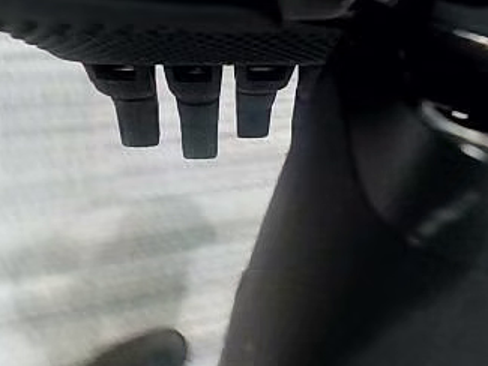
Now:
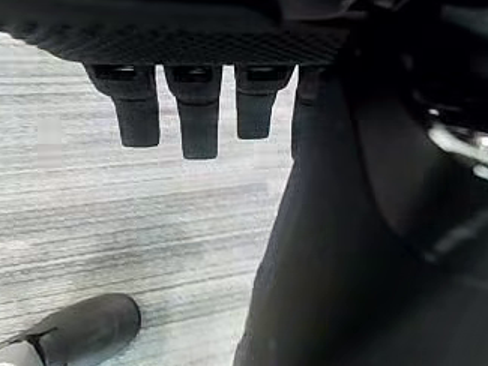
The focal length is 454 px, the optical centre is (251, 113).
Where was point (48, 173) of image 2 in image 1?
[94, 207]
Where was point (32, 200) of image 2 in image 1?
[78, 235]
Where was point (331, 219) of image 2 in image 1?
on the gripper
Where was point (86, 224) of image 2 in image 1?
[132, 258]
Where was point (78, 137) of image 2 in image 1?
[122, 170]
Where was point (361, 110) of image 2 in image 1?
on the gripper
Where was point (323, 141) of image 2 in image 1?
on the gripper
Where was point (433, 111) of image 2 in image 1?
on the gripper
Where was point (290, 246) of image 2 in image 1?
on the gripper
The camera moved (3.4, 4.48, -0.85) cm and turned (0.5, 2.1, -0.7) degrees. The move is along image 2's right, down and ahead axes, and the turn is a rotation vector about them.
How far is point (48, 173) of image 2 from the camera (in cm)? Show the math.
Match in image 1: (94, 207)
Lens distortion: small
Corrected for the turn = (94, 207) rotated by (-0.5, -2.1, 0.7) degrees = (74, 210)
Disparity in y = 210 - 173 = 37 px
Pixels from centre = 210 - 113 = 97 px
Depth = (focal length · move down - pixels from centre · move ahead) / disparity = (454 · 4.48 - 97 · (-0.85)) / 37 = (2033.92 - (-82.45)) / 37 = 2116.37 / 37 = 57.2 cm
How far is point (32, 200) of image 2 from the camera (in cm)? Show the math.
Match in image 1: (78, 235)
Lens distortion: small
Corrected for the turn = (78, 235) rotated by (-0.5, -2.1, 0.7) degrees = (57, 239)
Disparity in y = 239 - 200 = 39 px
Pixels from centre = 239 - 113 = 126 px
Depth = (focal length · move down - pixels from centre · move ahead) / disparity = (454 · 4.48 - 126 · (-0.85)) / 39 = (2033.92 - (-107.1)) / 39 = 2141.02 / 39 = 54.9 cm
